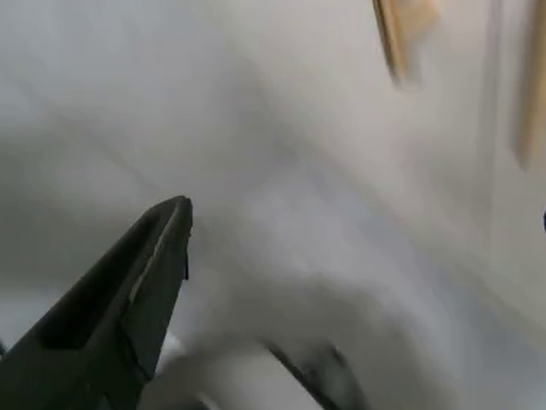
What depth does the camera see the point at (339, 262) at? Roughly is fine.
The depth is 79 cm.
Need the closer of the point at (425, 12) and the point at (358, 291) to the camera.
That's the point at (425, 12).
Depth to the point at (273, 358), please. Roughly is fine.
53 cm, roughly.
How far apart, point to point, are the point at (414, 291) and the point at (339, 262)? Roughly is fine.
Just about 13 cm.
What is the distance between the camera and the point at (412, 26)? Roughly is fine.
I'd estimate 23 cm.
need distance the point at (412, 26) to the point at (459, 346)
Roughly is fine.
Close to 56 cm.
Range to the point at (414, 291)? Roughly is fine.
It's 72 cm away.
